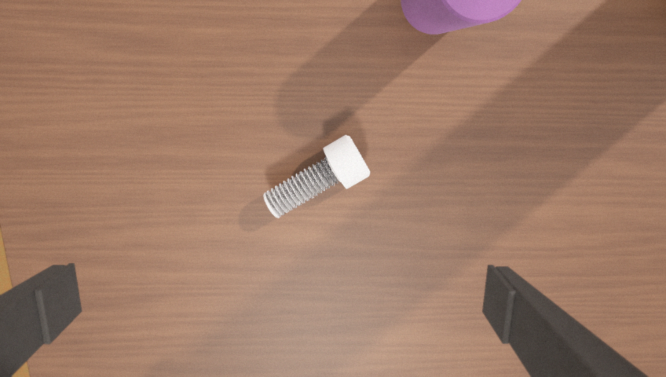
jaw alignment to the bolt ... 0.009 m right / 0.000 m up
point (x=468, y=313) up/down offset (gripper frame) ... 0.093 m down
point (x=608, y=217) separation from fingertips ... 0.228 m
